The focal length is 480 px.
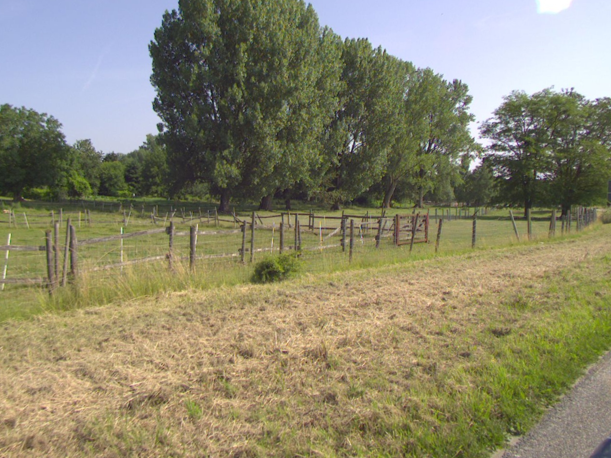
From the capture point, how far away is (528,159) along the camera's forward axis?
6781 centimetres

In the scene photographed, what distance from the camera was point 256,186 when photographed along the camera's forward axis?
63.7 meters

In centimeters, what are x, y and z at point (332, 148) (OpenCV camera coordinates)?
(423, -1283, 8050)

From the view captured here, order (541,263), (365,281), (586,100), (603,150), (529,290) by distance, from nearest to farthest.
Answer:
(529,290) → (365,281) → (541,263) → (603,150) → (586,100)

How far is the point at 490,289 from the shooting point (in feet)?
28.9

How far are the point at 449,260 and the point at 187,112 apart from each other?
51671mm

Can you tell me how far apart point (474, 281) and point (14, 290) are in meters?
9.59

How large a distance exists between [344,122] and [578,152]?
106 feet

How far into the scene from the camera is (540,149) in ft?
224

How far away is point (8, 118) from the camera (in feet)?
224

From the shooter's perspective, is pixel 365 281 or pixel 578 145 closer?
pixel 365 281

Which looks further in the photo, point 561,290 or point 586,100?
point 586,100

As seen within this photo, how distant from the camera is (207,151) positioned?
56847 mm

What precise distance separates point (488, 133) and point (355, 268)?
70499mm

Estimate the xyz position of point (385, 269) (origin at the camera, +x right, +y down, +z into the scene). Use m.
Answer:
(2.03, 1.01, 13.07)

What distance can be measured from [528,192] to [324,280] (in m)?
73.1

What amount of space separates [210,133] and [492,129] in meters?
43.5

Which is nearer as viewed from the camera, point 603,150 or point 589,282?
point 589,282

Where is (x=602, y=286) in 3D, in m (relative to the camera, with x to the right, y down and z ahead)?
(4.68, 0.87, 8.51)

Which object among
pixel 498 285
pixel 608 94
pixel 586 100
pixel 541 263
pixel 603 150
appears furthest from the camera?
pixel 586 100

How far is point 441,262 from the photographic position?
14874 millimetres

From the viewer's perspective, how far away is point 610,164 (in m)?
67.2

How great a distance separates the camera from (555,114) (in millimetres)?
71477
